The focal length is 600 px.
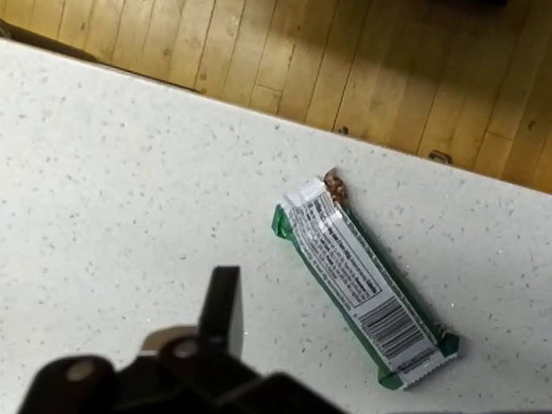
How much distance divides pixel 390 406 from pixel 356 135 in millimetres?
876

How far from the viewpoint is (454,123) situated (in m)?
1.174

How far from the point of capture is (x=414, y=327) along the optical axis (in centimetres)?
33.6

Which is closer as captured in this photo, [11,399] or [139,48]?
[11,399]

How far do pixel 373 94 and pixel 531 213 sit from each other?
87.0cm

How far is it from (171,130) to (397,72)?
2.940 feet

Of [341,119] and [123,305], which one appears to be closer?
[123,305]

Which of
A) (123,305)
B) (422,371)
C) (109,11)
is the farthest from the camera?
(109,11)

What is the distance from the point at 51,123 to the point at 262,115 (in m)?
0.127

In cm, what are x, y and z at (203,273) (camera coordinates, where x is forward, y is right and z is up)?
(36.6, -4.4, -4.1)

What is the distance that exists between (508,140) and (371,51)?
321 mm

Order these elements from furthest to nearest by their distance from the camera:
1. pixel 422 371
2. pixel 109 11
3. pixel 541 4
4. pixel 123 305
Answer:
1. pixel 109 11
2. pixel 541 4
3. pixel 123 305
4. pixel 422 371

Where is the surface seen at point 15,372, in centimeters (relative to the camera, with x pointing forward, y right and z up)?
(38.7, -16.8, -10.7)

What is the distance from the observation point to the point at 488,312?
1.161 feet

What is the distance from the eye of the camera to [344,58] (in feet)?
3.858

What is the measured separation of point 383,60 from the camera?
116.8 cm

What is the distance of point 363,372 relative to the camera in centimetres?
36.7

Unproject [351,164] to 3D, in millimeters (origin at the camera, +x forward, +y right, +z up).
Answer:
(347, 44, 25)

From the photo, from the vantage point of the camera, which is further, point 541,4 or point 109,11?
point 109,11

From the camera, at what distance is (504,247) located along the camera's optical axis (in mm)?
347

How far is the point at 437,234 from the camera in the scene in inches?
13.74

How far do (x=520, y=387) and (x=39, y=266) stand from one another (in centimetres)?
30.6

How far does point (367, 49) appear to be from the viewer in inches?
46.03
